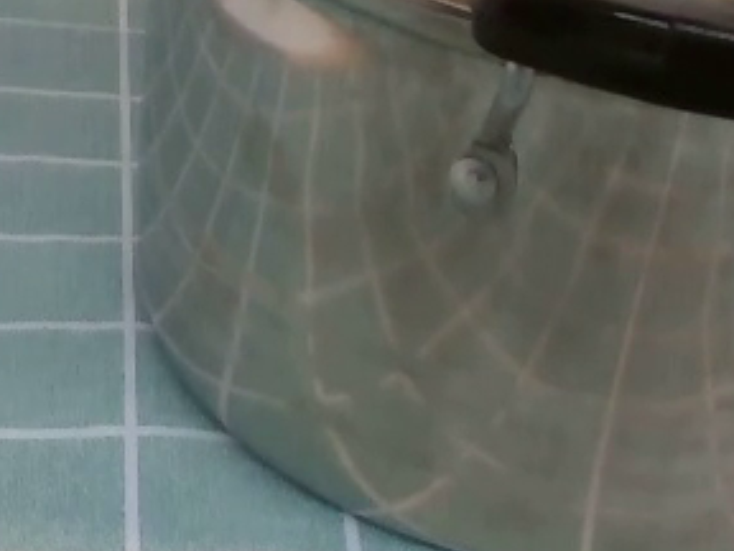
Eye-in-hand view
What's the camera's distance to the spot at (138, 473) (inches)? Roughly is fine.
11 in

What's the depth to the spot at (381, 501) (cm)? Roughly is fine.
26 cm

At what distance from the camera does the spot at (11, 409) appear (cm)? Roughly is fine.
28 cm

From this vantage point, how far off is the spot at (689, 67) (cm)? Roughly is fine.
16 cm

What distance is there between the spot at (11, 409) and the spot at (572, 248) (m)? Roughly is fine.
0.12 m

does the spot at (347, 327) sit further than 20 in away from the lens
nope

